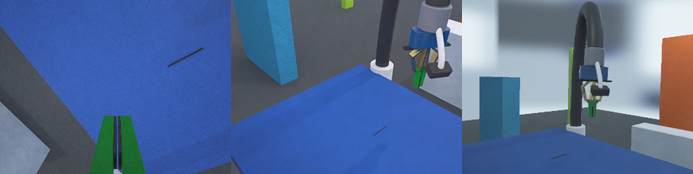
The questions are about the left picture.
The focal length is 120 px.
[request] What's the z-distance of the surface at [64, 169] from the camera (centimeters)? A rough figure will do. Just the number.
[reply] 139
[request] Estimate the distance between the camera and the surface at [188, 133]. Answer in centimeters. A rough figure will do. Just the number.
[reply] 26
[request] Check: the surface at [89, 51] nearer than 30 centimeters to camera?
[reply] Yes.
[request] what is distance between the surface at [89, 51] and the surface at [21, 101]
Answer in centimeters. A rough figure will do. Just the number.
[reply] 119
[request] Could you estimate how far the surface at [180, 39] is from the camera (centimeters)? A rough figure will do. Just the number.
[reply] 18
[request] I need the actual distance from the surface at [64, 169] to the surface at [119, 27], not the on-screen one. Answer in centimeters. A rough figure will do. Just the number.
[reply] 174
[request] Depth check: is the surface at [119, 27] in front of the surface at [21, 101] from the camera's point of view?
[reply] Yes.
